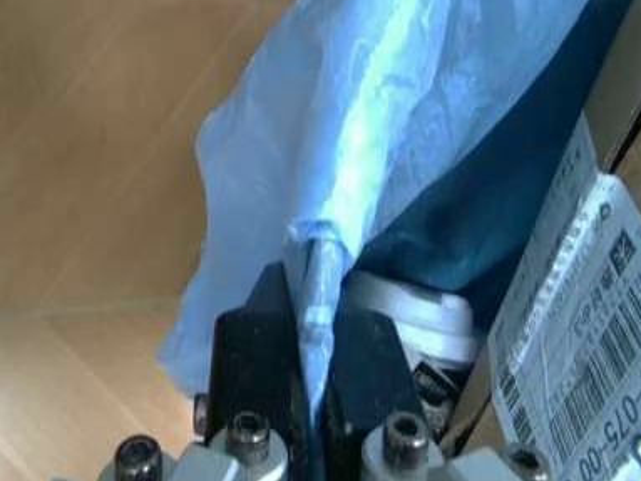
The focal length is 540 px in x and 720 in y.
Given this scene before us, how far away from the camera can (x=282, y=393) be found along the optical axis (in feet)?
0.295

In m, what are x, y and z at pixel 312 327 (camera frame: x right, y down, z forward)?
(-0.002, 0.011, 0.093)

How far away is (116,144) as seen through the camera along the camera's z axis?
84.2 centimetres

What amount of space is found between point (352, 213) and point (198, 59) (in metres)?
0.892

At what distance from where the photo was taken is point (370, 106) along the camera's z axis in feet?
0.337

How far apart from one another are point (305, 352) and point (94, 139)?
0.826m

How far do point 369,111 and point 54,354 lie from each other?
2.498 ft

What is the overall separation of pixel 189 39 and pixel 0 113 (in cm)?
32.3

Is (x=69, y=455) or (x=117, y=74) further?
(x=117, y=74)

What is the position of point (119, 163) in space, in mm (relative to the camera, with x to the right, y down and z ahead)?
(-321, -92, 837)

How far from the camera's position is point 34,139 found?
2.582 feet

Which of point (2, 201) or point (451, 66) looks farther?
point (2, 201)

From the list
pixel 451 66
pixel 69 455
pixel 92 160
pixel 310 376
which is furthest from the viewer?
pixel 92 160

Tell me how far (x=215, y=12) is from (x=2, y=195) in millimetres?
432

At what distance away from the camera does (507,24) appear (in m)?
0.132

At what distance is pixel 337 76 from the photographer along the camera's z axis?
10.2cm

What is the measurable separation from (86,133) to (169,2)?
9.25 inches

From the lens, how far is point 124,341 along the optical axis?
78.5 cm

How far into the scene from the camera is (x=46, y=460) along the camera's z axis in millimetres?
701

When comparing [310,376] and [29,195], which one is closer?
[310,376]

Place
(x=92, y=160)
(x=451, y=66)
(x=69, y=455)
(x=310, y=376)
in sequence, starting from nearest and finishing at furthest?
1. (x=310, y=376)
2. (x=451, y=66)
3. (x=69, y=455)
4. (x=92, y=160)

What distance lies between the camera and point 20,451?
0.692m

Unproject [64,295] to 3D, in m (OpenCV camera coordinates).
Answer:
(-0.382, 0.061, 0.760)
